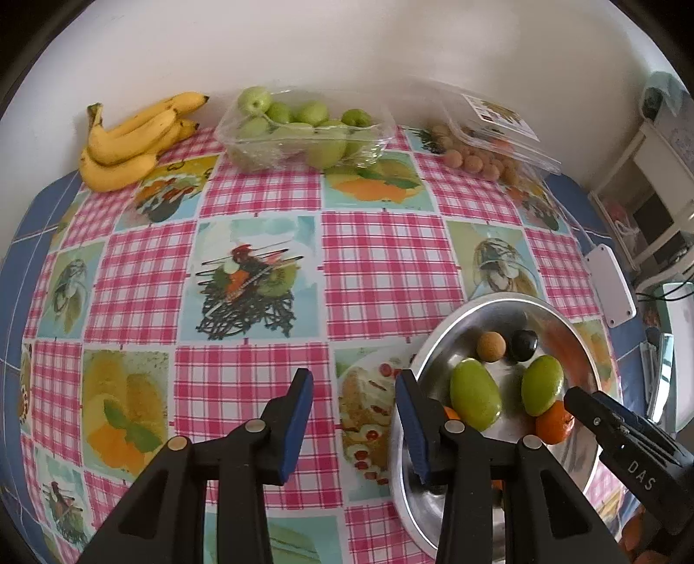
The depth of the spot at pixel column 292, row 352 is 19.0 centimeters.
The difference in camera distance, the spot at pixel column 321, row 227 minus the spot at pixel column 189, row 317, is 4.7 centimeters.
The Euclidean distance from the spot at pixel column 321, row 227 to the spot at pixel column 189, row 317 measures 14.0 centimeters.
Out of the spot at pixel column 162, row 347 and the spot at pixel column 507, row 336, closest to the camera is the spot at pixel column 162, row 347.
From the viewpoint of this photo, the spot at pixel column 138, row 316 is 18.0 centimeters away.
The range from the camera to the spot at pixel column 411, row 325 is 21.0 centimeters.
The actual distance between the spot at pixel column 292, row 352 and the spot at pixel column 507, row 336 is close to 18.6 centimeters.
